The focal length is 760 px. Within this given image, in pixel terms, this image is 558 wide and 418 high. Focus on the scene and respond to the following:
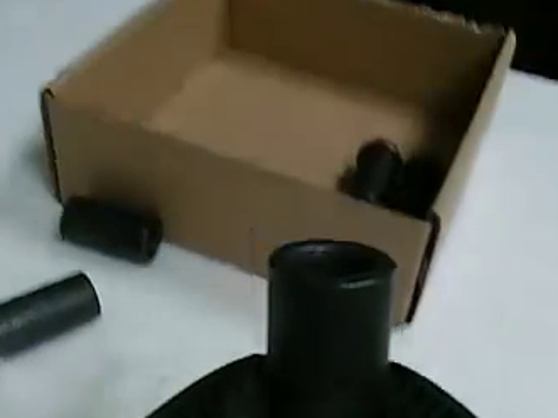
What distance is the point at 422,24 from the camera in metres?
0.37

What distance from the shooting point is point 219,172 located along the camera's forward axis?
10.77 inches

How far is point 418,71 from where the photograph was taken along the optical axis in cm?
38.6

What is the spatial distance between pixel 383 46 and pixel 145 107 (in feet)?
0.40

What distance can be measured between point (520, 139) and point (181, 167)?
0.646 feet

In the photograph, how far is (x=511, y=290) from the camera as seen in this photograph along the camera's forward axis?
30.2 cm

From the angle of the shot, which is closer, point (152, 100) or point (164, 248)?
point (164, 248)

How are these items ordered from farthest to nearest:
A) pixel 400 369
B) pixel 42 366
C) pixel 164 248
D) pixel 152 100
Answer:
1. pixel 152 100
2. pixel 164 248
3. pixel 42 366
4. pixel 400 369

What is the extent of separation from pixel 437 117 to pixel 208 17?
126 millimetres

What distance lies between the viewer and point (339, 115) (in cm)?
38.7

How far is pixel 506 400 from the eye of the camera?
25.8cm

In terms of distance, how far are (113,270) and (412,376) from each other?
7.26 inches

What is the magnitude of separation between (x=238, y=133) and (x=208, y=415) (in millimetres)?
259

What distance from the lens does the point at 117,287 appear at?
0.28 meters

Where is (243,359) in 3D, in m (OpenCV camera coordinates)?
(-0.006, 0.026, 0.129)

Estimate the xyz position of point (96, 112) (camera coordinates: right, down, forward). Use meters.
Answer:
(-0.064, -0.034, 0.281)

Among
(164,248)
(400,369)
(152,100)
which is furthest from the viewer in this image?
(152,100)

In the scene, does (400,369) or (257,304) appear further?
(257,304)

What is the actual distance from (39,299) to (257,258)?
0.08 m

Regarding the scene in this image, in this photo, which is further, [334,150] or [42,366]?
[334,150]

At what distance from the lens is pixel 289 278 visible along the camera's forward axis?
0.11 m

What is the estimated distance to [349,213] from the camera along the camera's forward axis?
0.26 meters

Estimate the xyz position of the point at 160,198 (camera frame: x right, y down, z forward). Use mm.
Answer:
(-44, -4, 293)
